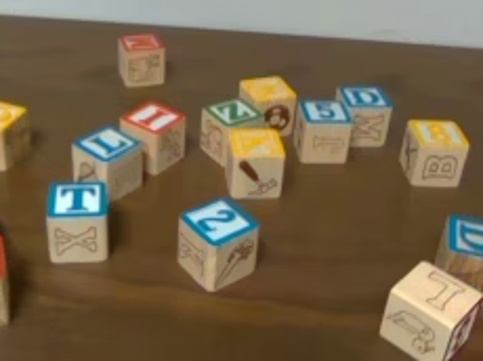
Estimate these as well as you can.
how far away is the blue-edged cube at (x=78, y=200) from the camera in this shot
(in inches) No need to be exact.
14 inches
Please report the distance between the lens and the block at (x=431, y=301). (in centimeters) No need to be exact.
30 centimeters
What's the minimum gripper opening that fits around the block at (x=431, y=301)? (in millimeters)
39 millimeters
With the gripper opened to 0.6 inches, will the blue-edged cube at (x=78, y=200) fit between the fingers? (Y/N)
N
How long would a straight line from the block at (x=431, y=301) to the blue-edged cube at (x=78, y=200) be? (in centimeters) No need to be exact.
17 centimeters
